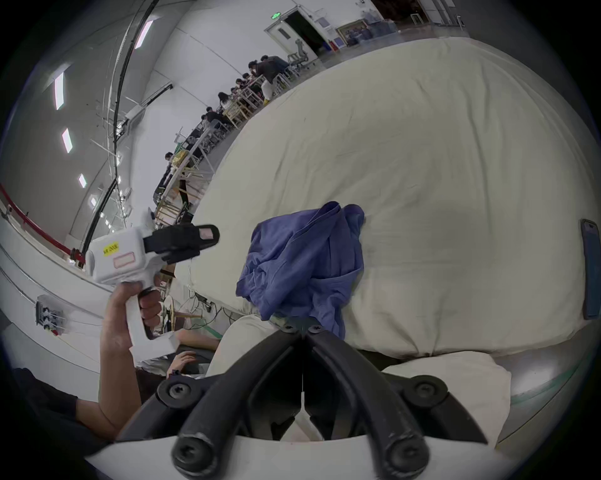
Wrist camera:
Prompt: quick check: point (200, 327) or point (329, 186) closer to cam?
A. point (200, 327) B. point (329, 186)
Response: B.

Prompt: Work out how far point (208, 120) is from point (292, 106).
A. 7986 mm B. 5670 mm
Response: B.

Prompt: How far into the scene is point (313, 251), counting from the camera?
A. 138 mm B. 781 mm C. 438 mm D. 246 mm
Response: D.

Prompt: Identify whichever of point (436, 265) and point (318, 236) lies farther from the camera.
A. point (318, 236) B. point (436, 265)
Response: A.

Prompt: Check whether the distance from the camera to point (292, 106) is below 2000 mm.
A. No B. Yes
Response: B.

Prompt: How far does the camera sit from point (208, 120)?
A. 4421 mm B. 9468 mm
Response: A.

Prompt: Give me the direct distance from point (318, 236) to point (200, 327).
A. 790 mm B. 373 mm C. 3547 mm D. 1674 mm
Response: D.

